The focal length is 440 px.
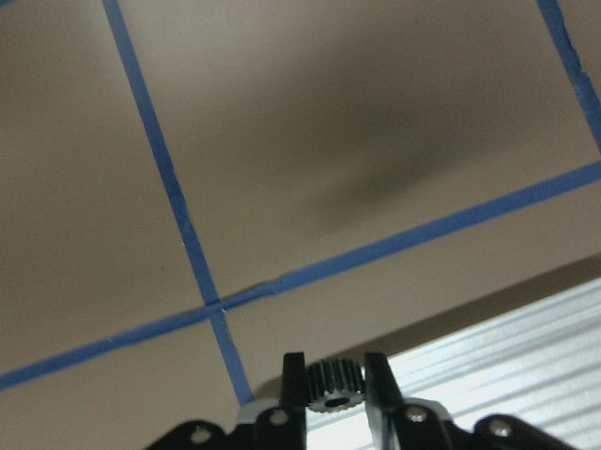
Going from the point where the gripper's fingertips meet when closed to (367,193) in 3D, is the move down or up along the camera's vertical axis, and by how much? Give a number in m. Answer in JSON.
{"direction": "up", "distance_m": 0.076}

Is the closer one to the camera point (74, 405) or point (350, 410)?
point (350, 410)

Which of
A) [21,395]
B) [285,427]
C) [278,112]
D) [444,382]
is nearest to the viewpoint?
[285,427]

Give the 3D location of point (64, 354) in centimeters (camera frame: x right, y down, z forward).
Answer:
(-15.4, 8.4, 28.2)

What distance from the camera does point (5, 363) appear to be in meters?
0.290

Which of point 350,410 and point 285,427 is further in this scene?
point 350,410

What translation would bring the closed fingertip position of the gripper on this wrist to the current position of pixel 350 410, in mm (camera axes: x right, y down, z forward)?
(16, 48, 88)

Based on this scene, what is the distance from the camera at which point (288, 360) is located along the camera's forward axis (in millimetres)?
152

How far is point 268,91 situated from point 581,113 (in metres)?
0.177

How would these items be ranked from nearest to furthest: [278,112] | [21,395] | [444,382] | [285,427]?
1. [285,427]
2. [444,382]
3. [278,112]
4. [21,395]

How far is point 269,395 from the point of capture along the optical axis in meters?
0.260

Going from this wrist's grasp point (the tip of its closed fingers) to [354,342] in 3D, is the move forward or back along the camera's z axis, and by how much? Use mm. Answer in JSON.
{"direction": "forward", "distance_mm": 93}

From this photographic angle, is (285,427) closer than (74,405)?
Yes

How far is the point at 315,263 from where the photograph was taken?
0.258 m

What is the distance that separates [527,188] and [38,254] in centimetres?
30.5

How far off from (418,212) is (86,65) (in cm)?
23.3

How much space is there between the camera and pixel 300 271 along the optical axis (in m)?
0.259

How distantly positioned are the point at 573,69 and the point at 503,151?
0.189ft

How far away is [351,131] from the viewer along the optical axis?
25.7 centimetres

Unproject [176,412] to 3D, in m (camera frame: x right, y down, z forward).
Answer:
(-0.078, 0.116, 0.269)

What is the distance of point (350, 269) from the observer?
0.255 meters

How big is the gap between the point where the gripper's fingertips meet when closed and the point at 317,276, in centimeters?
10.1

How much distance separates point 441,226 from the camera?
247mm

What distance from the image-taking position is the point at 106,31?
11.25 inches

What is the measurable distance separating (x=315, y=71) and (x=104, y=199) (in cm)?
15.6

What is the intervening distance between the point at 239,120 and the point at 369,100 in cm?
7.9

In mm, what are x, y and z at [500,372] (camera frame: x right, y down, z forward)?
(108, 81, 238)
